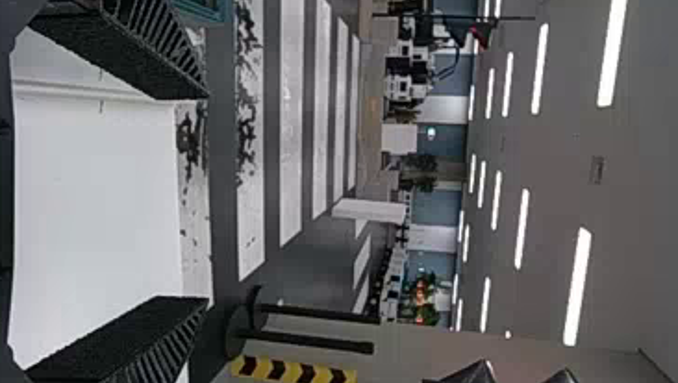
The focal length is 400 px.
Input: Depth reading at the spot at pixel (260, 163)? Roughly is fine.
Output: Around 2.8 m.
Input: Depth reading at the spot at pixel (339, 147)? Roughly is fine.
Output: Around 5.2 m.
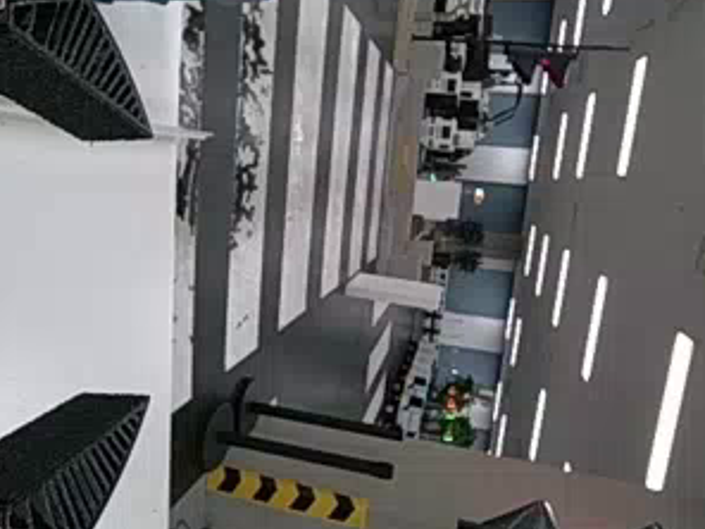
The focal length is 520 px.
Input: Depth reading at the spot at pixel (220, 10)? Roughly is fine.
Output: Around 2.1 m.
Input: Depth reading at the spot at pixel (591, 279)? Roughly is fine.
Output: Around 6.6 m.
